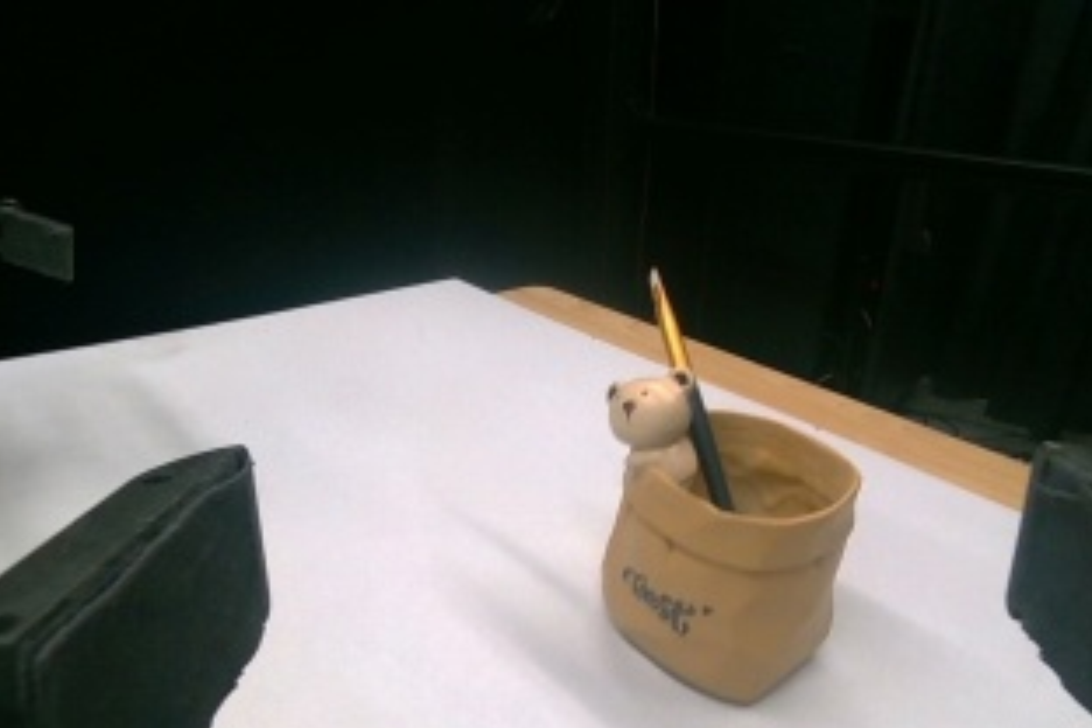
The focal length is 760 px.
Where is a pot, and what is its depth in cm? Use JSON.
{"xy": [726, 568], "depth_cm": 23.9}
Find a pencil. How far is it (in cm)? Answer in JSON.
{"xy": [708, 449], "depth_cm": 27.7}
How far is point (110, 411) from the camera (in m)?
0.453
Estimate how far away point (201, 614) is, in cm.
7.3
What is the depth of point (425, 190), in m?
1.361
